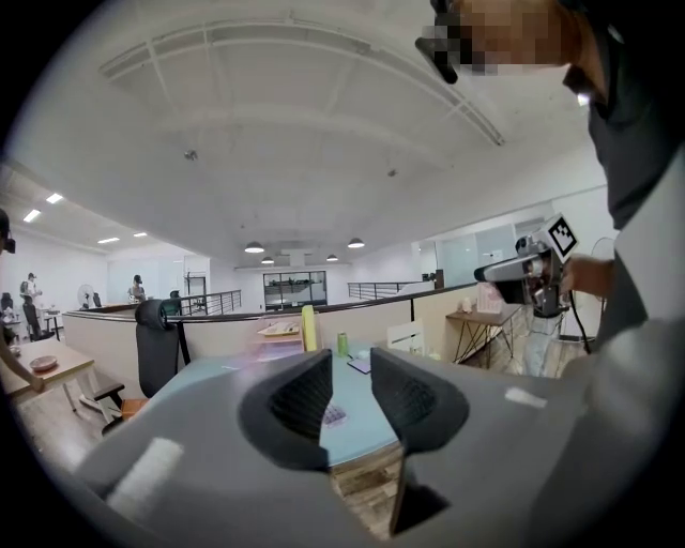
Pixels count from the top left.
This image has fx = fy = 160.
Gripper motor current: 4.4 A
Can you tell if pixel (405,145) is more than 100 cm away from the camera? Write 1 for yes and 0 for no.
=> 1
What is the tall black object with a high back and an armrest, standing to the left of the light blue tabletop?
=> It is a black office chair.
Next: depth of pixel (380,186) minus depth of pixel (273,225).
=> Around -149 cm.
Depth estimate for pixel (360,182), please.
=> Around 369 cm.
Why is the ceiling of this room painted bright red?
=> It isn't red; the ceiling is white.
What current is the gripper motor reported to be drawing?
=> 4.4 A
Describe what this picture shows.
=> A fisheye view past a dark two-jawed gripper shows a light blue table in a bright white indoor space, with an office chair on the left and a person holding a device on the right.
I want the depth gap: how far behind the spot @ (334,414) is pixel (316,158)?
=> Around 241 cm.
